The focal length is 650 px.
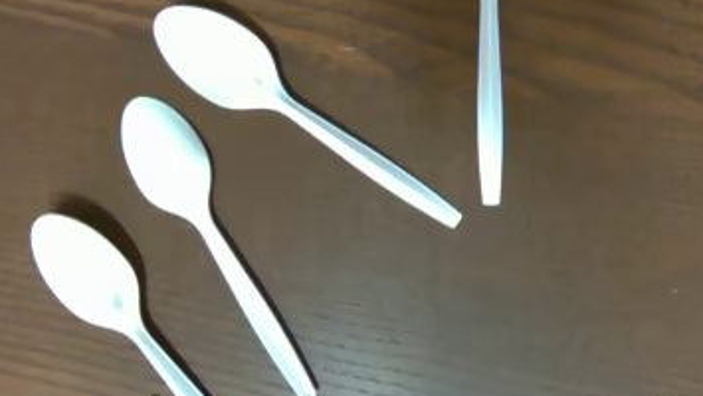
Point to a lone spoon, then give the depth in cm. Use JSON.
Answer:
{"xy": [490, 34], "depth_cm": 30.1}

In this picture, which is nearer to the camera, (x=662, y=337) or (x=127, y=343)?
(x=662, y=337)

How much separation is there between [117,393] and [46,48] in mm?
174

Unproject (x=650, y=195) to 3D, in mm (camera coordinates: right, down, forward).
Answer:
(142, -1, 293)

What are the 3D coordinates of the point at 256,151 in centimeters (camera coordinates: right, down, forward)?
(-4.5, -2.2, 31.8)

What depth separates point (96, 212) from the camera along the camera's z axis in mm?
329

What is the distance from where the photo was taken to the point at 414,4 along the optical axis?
30.8cm

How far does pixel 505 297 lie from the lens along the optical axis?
30.2 cm

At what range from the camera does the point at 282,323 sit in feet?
1.040

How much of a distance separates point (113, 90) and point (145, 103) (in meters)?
0.019

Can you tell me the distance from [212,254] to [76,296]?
0.221ft

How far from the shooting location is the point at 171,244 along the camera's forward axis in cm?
32.4

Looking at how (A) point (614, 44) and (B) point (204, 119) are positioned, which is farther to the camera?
(B) point (204, 119)

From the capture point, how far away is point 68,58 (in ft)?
1.086

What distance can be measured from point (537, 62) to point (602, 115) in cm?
4.0

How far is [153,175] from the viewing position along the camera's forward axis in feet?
1.050

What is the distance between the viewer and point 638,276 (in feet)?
0.963
